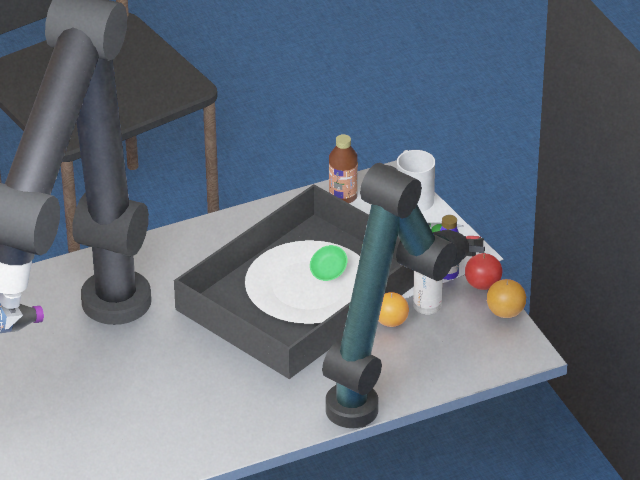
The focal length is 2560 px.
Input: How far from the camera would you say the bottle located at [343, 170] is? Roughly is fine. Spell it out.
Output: Five hundred sixteen centimetres
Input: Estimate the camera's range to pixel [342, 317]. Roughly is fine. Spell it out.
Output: Four hundred eighty-six centimetres
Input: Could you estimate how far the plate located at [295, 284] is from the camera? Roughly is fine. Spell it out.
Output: Five hundred one centimetres
